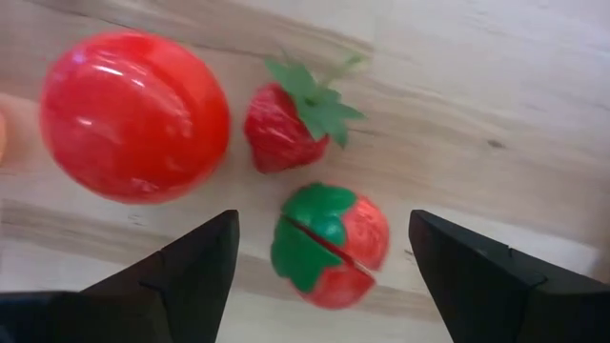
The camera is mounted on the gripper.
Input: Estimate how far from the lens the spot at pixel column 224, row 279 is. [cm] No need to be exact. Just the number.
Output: 9
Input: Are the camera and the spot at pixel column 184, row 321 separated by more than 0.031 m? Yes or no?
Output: Yes.
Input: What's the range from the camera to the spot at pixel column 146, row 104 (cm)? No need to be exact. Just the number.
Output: 9
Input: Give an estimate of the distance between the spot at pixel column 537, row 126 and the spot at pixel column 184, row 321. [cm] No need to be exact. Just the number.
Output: 15
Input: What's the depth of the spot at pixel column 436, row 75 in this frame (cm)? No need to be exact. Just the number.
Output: 13
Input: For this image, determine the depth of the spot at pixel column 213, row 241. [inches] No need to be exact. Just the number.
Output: 3
